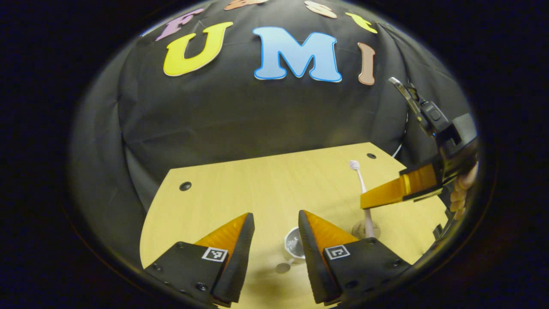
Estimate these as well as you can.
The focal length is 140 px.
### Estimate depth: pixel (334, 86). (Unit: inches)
20.6 in

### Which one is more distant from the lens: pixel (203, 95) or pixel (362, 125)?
pixel (362, 125)

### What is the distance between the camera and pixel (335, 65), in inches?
18.1 in

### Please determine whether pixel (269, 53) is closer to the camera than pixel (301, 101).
yes

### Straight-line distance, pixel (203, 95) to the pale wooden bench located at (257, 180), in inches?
16.6 in

